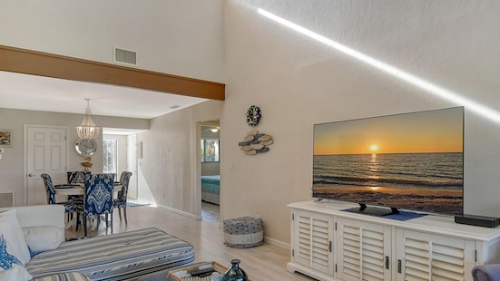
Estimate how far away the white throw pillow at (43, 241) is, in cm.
256.8
